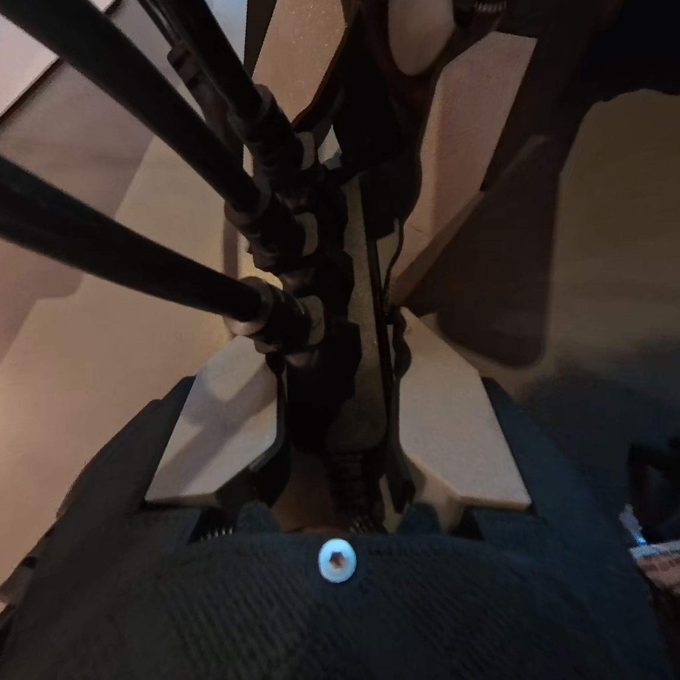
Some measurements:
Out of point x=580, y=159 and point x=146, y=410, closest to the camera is point x=146, y=410.
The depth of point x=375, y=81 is 14.1 cm.
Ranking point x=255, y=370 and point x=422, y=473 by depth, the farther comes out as point x=255, y=370.
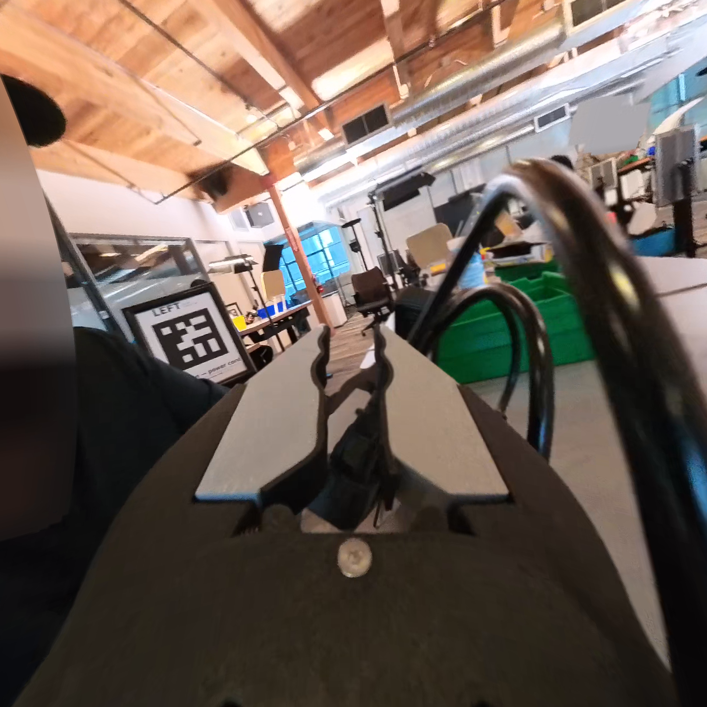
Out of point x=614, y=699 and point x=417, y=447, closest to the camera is point x=614, y=699.
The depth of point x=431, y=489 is 6.5 cm.
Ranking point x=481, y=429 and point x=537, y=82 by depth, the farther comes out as point x=537, y=82.
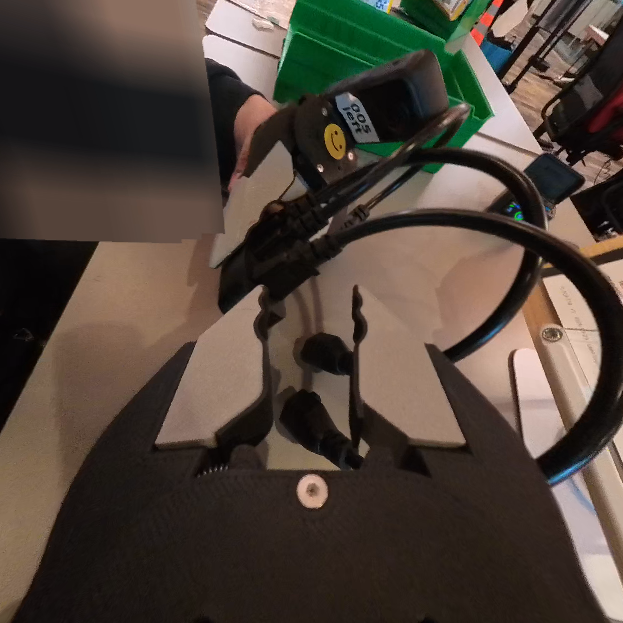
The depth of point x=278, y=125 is 18.4 cm.
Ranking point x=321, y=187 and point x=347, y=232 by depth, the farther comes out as point x=321, y=187.
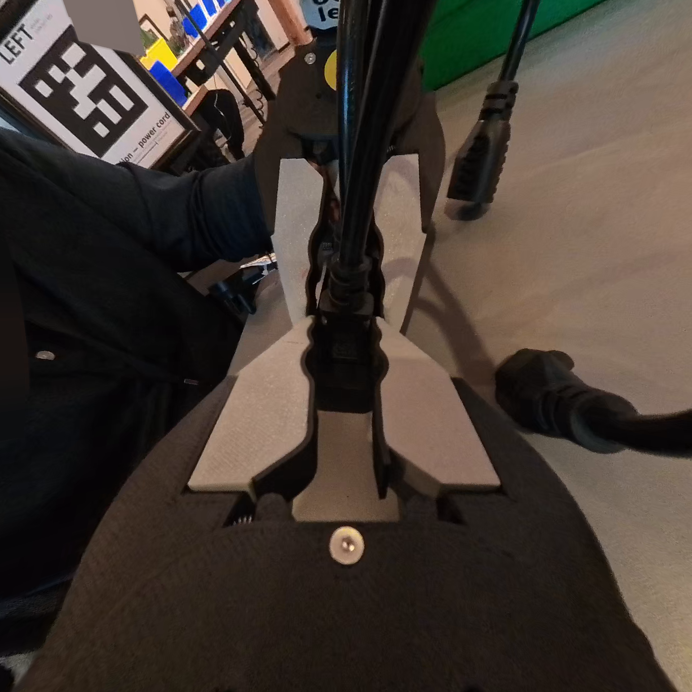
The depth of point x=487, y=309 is 17.2 cm.
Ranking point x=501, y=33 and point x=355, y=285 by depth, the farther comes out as point x=501, y=33.
